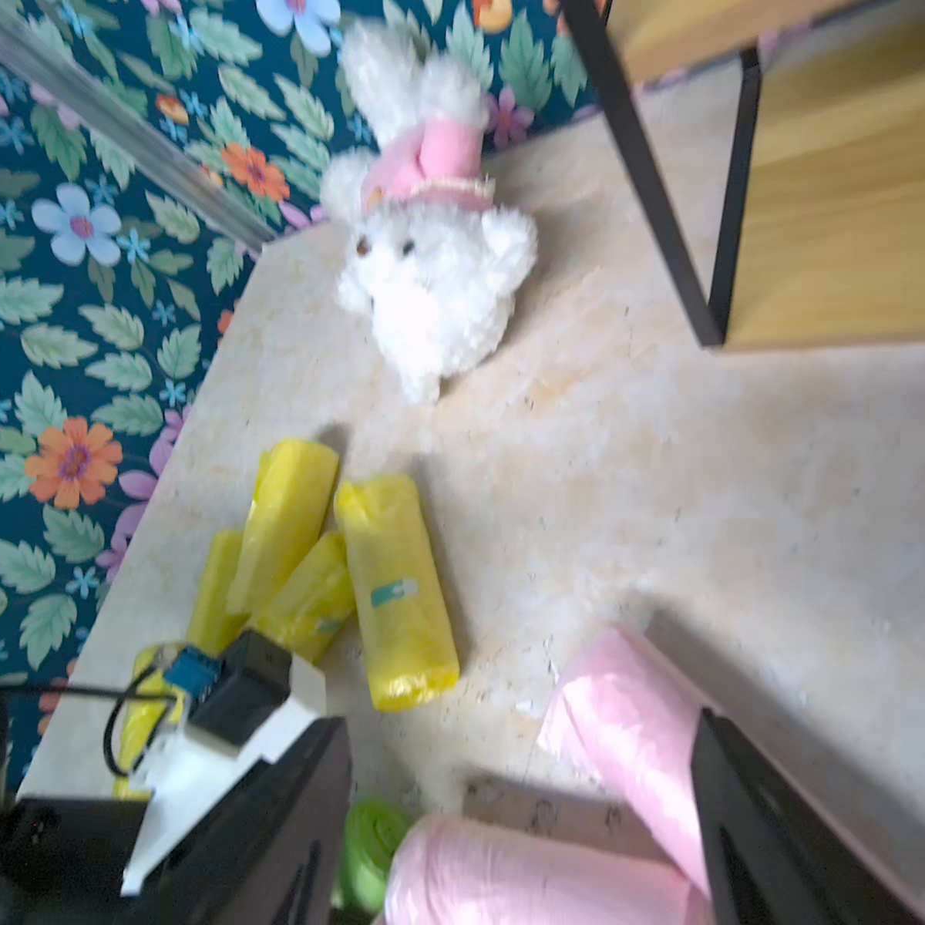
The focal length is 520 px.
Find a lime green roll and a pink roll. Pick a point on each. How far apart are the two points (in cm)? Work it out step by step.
Lime green roll: pixel (381, 823), depth ≈ 27.7 cm
Pink roll: pixel (473, 875), depth ≈ 21.9 cm
Difference across the image ≈ 5.6 cm
Depth difference = 27.7 − 21.9 = 5.8 cm
Distance = √(difference across the image² + depth difference²) = √(5.6² + 5.8²) = 8.1 cm
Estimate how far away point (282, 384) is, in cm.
57.7
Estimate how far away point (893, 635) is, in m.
0.210
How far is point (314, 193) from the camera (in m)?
0.691
